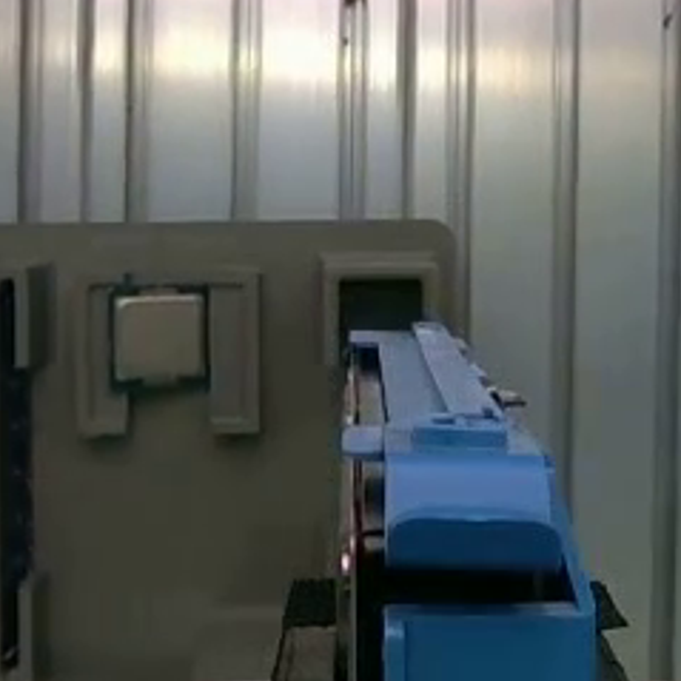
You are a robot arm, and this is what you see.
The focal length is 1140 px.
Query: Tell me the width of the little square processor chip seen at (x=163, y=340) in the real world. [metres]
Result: About 0.032 m.
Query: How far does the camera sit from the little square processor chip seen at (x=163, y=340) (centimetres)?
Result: Looks like 40.5 cm.
